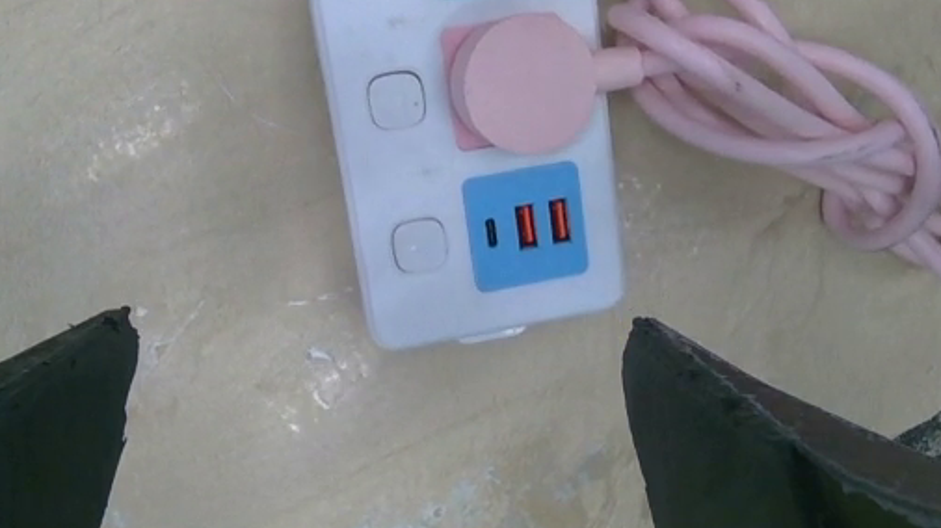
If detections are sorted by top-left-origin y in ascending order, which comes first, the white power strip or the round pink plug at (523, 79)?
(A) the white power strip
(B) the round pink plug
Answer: (B) the round pink plug
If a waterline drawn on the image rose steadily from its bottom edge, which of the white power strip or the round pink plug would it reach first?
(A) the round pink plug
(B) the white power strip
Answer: (B) the white power strip
